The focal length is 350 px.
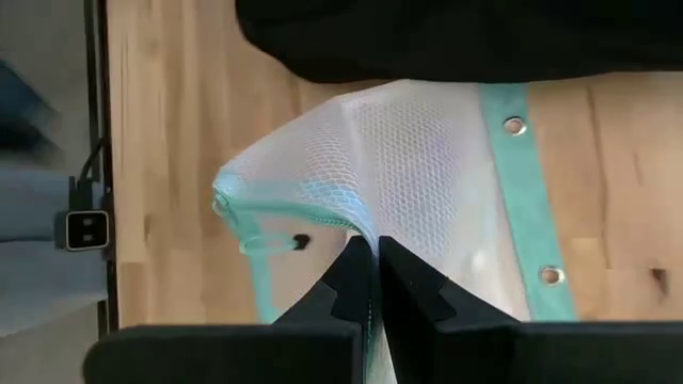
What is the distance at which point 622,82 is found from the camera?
0.22m

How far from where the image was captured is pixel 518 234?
23.8cm

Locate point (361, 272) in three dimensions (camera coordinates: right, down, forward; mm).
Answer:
(4, 18, 78)

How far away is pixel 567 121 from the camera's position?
232 millimetres

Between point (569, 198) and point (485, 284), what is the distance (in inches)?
3.20

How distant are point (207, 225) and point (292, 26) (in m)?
0.21

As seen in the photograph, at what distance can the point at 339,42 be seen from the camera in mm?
248

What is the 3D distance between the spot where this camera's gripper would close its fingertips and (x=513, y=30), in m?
0.17

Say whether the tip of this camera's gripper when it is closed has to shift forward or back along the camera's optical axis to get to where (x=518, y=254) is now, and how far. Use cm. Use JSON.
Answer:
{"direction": "forward", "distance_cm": 12.8}

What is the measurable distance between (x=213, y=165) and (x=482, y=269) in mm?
272

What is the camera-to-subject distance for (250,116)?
34.0 cm

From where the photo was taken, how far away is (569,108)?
0.758 ft

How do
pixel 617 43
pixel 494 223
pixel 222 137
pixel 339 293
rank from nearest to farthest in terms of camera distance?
1. pixel 339 293
2. pixel 617 43
3. pixel 494 223
4. pixel 222 137

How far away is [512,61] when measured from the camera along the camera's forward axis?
20.8 centimetres

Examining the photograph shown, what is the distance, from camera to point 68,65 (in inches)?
70.95

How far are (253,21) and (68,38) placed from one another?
85.39 inches

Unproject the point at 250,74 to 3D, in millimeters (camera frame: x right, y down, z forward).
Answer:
(-90, -118, 341)

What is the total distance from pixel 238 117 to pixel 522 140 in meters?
0.26

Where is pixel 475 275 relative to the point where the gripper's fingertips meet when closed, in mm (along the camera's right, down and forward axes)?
(75, 35, 113)

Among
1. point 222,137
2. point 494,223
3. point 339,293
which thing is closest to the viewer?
point 339,293

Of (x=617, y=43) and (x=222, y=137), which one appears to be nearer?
(x=617, y=43)

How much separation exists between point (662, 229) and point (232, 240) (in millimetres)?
336

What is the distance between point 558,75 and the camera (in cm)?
20.7

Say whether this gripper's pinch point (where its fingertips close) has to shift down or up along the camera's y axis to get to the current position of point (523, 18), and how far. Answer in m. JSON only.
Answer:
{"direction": "up", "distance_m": 0.119}

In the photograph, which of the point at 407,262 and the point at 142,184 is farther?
the point at 142,184

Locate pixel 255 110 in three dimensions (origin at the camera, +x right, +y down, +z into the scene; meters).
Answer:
(-0.084, -0.081, 0.337)

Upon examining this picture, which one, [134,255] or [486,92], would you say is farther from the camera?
[134,255]
